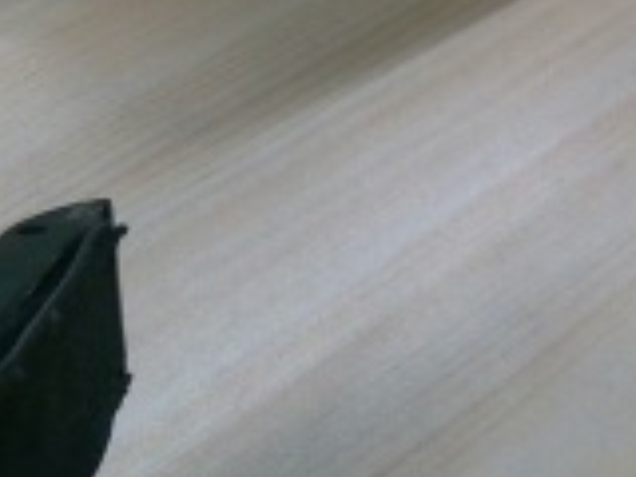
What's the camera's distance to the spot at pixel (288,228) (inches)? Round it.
6 inches.
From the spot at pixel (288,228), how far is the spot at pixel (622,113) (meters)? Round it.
0.07 meters.
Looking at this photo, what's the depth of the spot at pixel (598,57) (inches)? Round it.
7 inches.
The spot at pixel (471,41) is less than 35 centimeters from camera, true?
Yes.
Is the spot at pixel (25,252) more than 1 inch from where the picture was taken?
Yes.
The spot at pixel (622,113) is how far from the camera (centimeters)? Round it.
17 centimeters.
